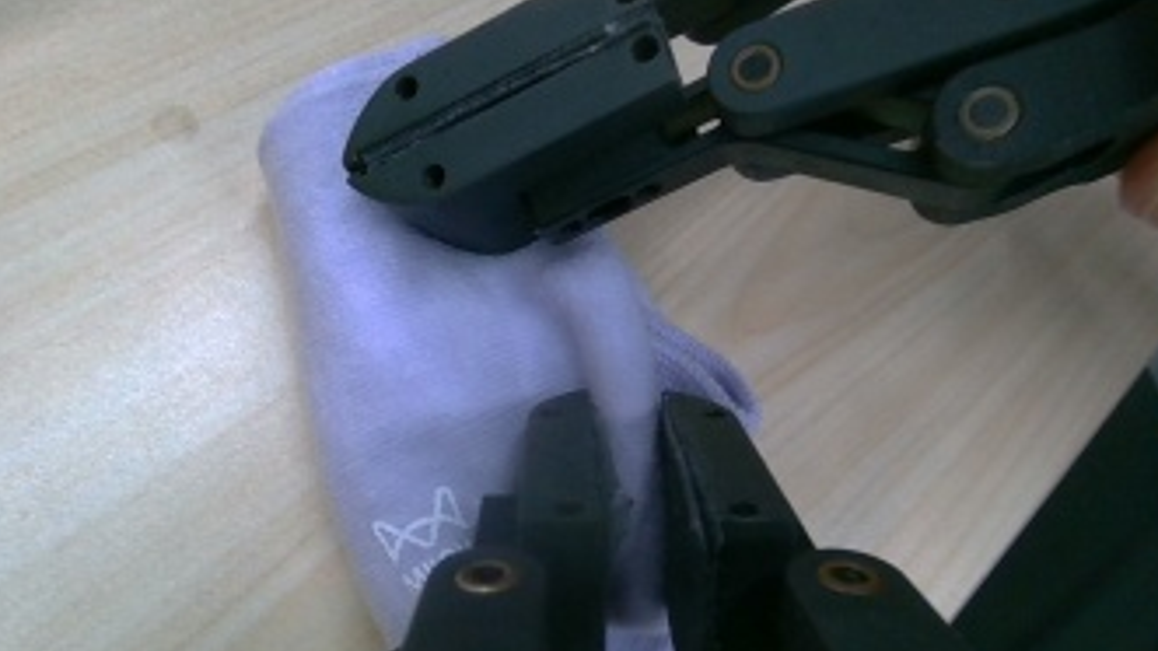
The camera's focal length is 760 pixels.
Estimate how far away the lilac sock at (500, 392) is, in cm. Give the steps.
True span ≈ 4.7 cm
Edges: (345, 533), (633, 273)
Span in pixels = √((633 - 345)² + (533 - 273)²) = 388 px
Depth = focal length × true span / span in pixels = 760 × 4.7 / 388 = 9.2 cm
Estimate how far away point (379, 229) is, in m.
0.088
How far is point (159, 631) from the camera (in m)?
0.103
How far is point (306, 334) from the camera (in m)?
0.092
